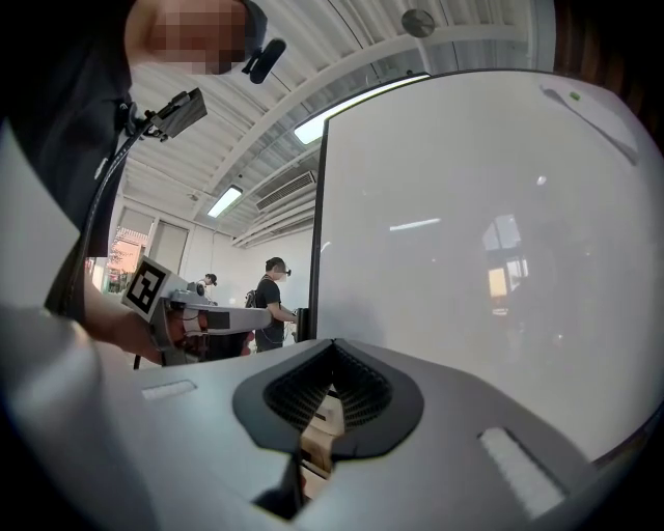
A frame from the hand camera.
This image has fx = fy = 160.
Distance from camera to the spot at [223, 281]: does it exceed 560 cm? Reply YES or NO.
NO

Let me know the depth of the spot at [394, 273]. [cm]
20.9 cm

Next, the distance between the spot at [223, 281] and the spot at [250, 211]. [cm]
208.0 cm

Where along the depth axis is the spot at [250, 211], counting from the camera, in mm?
3020 mm

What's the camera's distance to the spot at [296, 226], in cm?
315.1 cm

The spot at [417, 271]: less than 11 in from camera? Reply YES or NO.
YES

